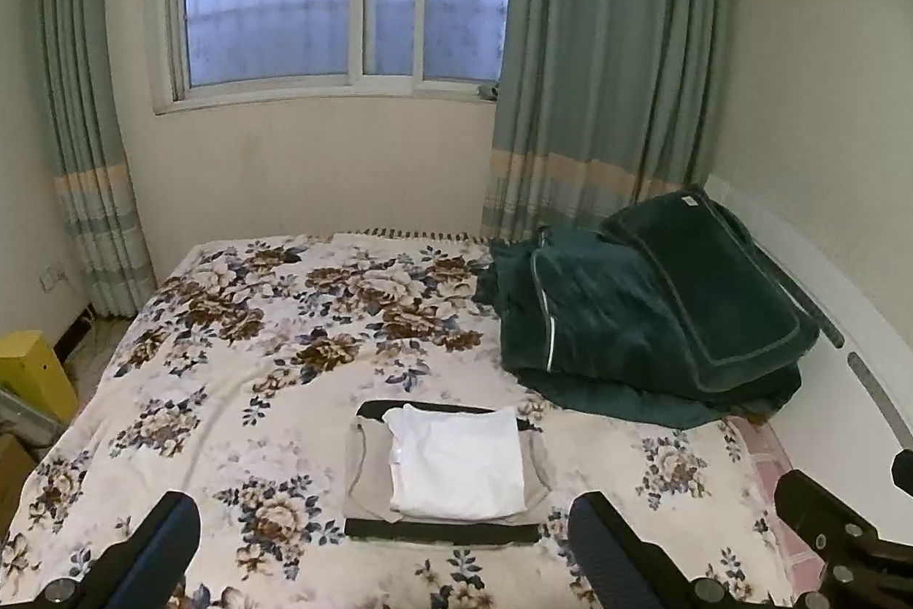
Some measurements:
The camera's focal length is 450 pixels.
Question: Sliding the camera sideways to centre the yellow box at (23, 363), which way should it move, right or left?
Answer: Left.

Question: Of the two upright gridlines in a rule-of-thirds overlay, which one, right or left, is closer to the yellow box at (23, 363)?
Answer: Left.

